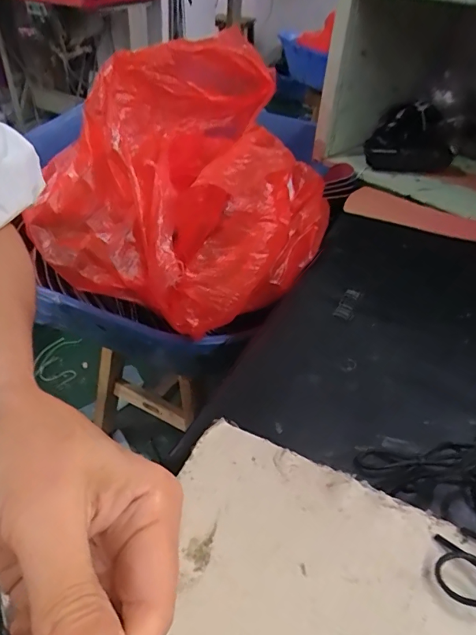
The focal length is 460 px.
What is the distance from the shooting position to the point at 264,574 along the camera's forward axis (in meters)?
0.21

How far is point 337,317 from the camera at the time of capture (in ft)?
1.29

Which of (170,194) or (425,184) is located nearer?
(170,194)

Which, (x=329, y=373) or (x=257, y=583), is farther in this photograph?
(x=329, y=373)

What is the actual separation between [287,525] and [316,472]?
0.114 ft

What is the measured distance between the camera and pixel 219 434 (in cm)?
26.0

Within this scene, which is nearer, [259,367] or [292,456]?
[292,456]

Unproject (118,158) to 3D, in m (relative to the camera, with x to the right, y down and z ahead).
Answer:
(-0.116, -0.154, 0.448)

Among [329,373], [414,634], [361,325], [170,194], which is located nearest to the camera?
[414,634]

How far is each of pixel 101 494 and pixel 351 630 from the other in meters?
0.12

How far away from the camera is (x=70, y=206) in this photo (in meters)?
0.47

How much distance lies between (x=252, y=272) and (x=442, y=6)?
0.35m

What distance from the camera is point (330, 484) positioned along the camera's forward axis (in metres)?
0.24

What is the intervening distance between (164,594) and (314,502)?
0.12 m

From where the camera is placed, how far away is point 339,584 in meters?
0.20

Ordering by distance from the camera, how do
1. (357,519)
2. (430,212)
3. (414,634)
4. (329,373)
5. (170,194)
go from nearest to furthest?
(414,634)
(357,519)
(329,373)
(170,194)
(430,212)

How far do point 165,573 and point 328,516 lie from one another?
113 millimetres

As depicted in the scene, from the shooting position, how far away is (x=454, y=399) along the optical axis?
0.33 meters

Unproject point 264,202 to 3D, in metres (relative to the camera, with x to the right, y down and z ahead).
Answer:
(0.023, -0.098, 0.396)

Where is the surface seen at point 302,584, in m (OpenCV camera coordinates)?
(0.029, 0.119, 0.206)

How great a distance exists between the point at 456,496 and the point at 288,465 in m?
0.11

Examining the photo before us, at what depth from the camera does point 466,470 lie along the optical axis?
10.79 inches

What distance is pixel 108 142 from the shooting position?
46.9 cm
